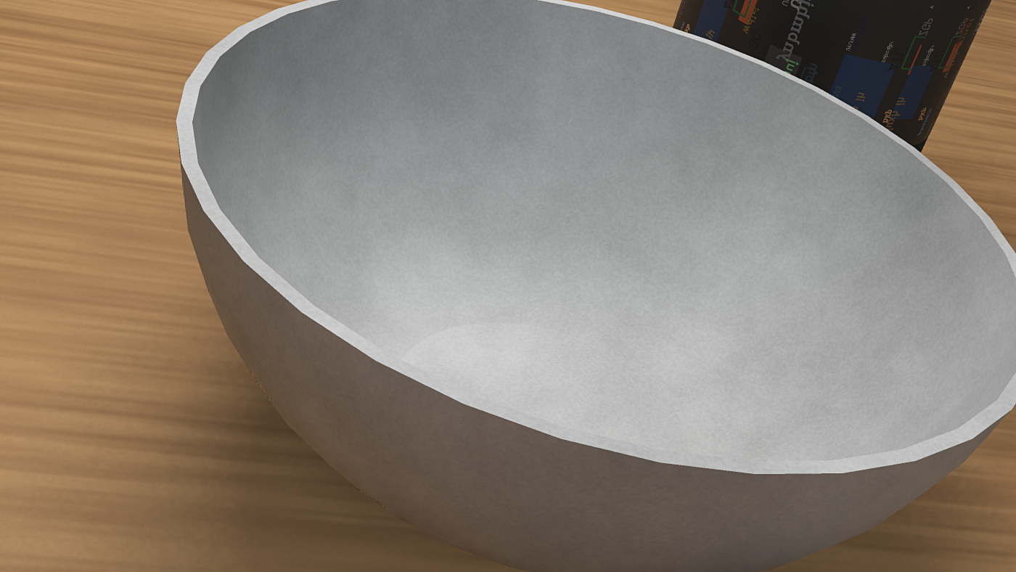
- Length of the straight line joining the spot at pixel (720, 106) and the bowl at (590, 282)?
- Looks like 5.8 cm.
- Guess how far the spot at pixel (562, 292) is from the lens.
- Maybe 35.6 cm.
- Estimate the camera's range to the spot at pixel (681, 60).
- It's 35.5 cm away.
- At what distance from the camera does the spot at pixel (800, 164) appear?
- Depth: 34.7 cm.
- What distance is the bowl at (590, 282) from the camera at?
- Estimated at 35.8 cm.
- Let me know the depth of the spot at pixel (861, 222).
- 33.5 cm from the camera.
